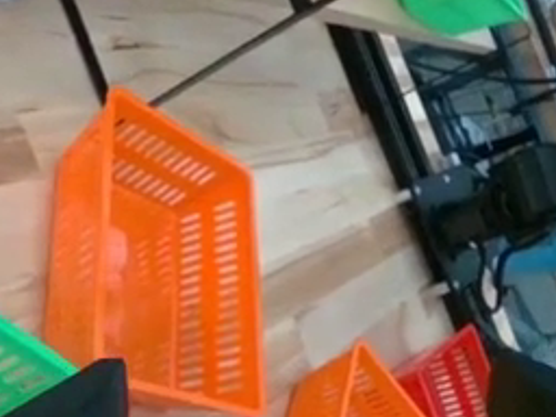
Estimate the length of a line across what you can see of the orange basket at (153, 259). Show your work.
Actual size ≈ 11.4 cm
Opposite edges: (53, 242), (256, 258)
Size in pixels = √((256 − 53)² + (258 − 242)²) = 204 px
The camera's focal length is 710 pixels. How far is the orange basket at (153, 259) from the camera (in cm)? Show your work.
Depth = focal length × actual size ÷ size in pixels = 710 × 11.4 ÷ 204 = 39.7 cm
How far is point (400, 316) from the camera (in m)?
0.684
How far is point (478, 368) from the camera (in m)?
0.665
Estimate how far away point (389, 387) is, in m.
0.495
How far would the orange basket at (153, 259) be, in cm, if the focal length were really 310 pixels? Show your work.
Depth = focal length × actual size ÷ size in pixels = 310 × 11.4 ÷ 204 = 17.3 cm
